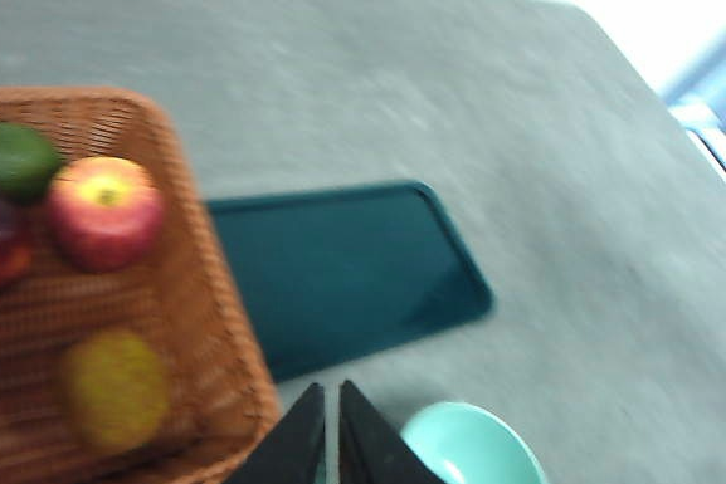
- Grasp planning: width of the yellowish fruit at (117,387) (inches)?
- Roughly 2 inches
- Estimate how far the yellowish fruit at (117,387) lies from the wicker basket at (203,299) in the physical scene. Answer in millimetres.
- Roughly 80 millimetres
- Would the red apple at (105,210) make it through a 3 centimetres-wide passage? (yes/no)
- No
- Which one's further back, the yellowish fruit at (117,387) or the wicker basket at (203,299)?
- The wicker basket
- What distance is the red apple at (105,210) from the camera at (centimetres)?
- Roughly 35 centimetres
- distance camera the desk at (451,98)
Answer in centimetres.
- Roughly 72 centimetres
